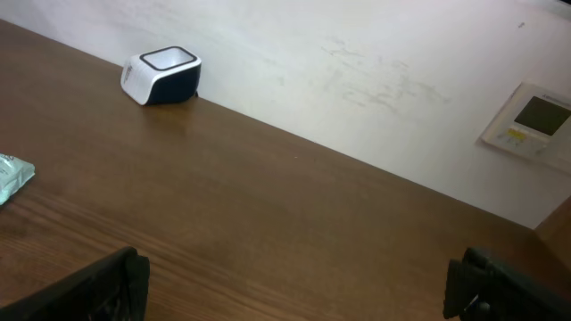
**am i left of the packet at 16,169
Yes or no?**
no

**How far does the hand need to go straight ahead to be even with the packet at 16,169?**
The gripper's remaining advance to be level with the packet at 16,169 is 0.165 m.

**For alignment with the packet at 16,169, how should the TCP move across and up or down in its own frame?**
Aligning the claw with the packet at 16,169 in the gripper's frame takes 0.249 m to the left and 0.048 m down.

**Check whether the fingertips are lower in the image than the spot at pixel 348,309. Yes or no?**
No.

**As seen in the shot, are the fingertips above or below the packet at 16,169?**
In the shot, the fingertips are below the packet at 16,169.

